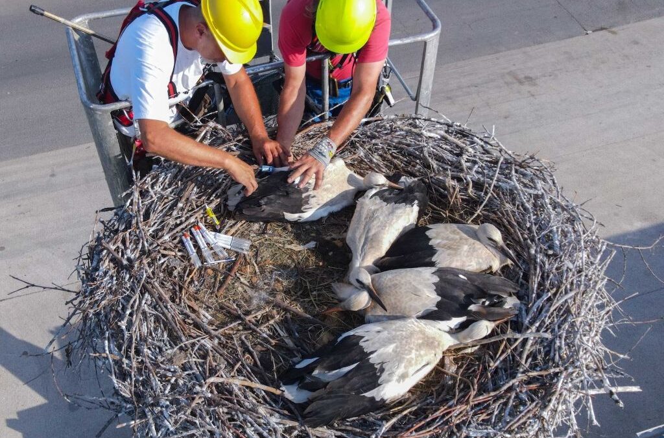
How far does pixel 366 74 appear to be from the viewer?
13.0ft

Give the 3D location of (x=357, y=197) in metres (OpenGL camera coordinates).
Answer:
(0.18, 0.15, -3.91)

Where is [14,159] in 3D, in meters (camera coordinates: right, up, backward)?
(-3.82, 0.71, -6.77)

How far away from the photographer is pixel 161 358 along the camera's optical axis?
120 inches

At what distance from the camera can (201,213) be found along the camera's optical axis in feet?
12.4

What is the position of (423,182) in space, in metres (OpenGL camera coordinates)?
(0.66, 0.26, -4.09)

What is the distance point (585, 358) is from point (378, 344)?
3.82 ft

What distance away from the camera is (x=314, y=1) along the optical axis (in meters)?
3.66

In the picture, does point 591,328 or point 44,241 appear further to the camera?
point 44,241

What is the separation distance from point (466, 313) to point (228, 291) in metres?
1.46

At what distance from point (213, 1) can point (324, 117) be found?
60.2 inches

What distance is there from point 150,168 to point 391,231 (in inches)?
72.5

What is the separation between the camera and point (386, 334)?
2.98m

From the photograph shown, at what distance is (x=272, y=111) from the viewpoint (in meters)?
4.78

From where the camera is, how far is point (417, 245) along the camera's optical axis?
345 centimetres

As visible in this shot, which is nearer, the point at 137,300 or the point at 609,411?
the point at 137,300

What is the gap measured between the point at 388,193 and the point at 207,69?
1526mm

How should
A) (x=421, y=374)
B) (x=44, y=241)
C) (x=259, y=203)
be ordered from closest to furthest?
(x=421, y=374), (x=259, y=203), (x=44, y=241)

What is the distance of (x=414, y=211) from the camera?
363cm

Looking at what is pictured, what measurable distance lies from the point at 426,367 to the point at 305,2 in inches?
96.4

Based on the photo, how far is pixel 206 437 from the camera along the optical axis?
2.84 m

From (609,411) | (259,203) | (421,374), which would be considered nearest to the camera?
(421,374)
